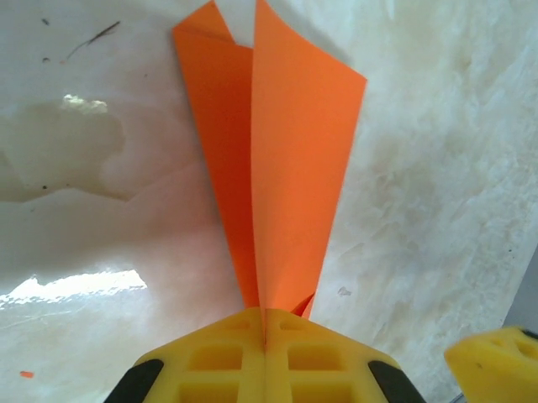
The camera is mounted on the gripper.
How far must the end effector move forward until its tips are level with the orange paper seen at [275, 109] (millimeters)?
54 millimeters
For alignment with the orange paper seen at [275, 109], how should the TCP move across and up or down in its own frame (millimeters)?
3 millimeters to the right, 50 millimeters up
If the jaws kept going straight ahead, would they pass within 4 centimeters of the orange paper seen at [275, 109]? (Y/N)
N
